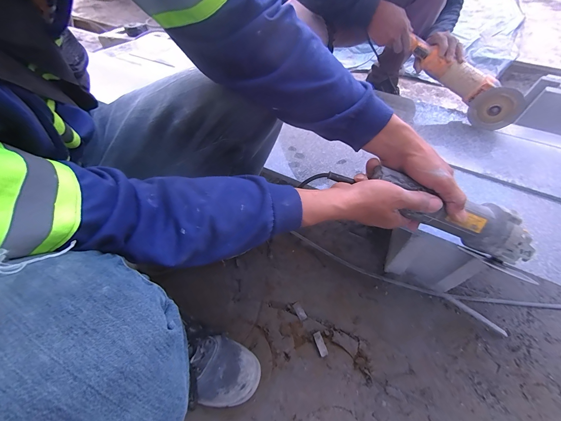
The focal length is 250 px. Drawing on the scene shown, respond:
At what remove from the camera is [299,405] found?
46.6 cm

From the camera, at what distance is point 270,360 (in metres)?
0.510

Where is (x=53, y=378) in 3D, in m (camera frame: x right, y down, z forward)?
(-0.087, 0.064, 0.095)

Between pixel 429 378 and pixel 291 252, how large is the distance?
38.7 cm

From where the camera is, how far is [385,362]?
1.672 feet

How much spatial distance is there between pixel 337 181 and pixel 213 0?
0.263 meters

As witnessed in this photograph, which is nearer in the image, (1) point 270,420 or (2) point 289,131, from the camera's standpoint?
(1) point 270,420

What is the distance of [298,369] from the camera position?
1.637 ft

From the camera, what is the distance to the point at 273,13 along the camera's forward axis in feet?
0.925

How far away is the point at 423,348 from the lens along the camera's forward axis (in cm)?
51.7

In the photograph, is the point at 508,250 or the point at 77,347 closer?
the point at 77,347

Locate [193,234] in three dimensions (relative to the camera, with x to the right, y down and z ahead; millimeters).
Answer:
(-94, 26, 269)

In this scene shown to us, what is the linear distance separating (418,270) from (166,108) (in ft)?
1.934

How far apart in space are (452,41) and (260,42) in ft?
1.984

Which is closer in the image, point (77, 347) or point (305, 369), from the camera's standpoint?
point (77, 347)

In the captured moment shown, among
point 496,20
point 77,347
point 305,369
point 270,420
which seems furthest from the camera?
point 496,20

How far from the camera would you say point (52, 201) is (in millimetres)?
171

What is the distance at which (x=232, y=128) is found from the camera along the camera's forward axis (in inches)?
15.31

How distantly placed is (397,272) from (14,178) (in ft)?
2.129

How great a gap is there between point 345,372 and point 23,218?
1.819 feet

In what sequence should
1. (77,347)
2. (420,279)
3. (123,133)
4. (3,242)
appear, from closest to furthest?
(77,347)
(3,242)
(123,133)
(420,279)

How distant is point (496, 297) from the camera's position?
59.0 centimetres

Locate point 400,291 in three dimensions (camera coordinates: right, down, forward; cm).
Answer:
(28.4, 19.2, 58.8)
